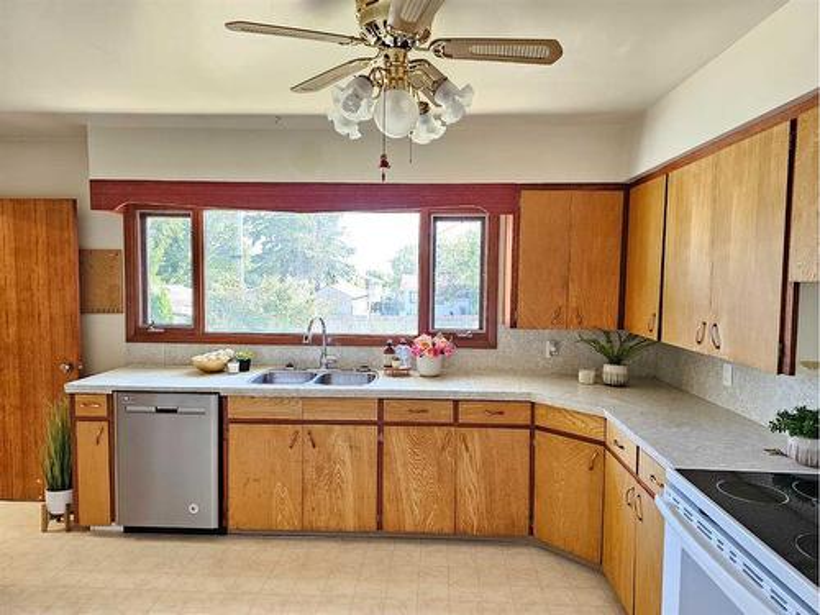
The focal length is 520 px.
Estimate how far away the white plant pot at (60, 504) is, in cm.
309.4
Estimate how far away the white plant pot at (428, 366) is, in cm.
331.8
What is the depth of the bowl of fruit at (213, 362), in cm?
334.2
